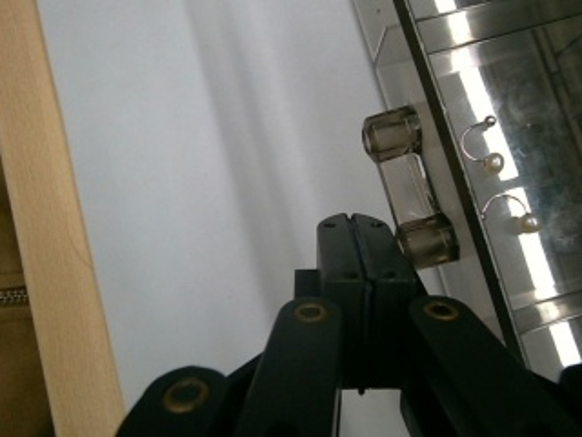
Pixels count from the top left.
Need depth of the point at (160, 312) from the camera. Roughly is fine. Approx. 162 millimeters
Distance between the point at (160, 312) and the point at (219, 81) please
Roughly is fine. Approx. 100 millimeters
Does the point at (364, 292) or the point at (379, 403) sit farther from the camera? The point at (379, 403)
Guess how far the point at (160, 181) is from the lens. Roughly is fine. Approx. 168 millimeters
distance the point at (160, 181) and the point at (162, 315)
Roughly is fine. Approx. 55 millimeters
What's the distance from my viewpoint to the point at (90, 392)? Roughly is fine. Approx. 175 millimeters
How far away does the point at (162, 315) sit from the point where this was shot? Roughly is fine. Approx. 162 millimeters
